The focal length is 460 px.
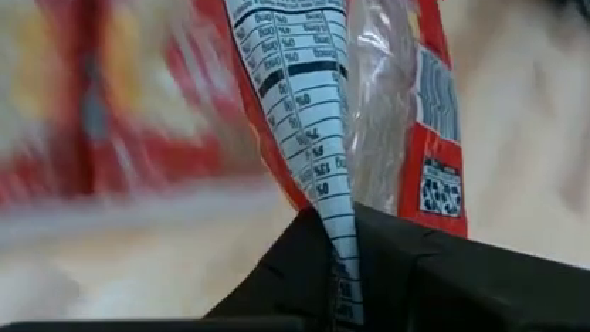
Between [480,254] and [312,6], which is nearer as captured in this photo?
[480,254]

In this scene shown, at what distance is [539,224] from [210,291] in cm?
24.0

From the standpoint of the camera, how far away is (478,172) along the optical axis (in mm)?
335

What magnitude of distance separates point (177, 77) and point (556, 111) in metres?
0.306

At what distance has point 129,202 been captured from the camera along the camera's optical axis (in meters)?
0.264

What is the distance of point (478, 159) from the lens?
1.111 feet

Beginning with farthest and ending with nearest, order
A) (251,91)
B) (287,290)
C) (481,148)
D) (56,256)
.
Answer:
(481,148), (56,256), (251,91), (287,290)

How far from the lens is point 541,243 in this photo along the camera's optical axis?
0.333 meters

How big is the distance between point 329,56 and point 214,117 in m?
0.195

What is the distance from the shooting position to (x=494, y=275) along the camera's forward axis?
6.0 centimetres

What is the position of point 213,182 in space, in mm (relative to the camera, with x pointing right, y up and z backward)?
(-51, -10, -285)

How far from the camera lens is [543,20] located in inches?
16.43

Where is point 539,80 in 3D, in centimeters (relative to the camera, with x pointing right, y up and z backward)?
(20.7, 7.3, -38.7)

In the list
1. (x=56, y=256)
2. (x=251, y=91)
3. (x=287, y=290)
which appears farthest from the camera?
(x=56, y=256)

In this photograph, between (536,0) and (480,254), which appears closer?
(480,254)

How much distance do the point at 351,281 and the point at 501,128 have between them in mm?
311

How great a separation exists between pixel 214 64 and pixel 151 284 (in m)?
0.144

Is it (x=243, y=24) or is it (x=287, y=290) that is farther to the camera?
(x=243, y=24)

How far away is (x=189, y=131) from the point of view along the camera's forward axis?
0.284 metres

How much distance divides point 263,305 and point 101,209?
22.1 centimetres

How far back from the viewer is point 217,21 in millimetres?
312

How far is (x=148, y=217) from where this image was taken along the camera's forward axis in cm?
26.6

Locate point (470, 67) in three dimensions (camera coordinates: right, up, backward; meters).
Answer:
(0.141, 0.079, -0.367)
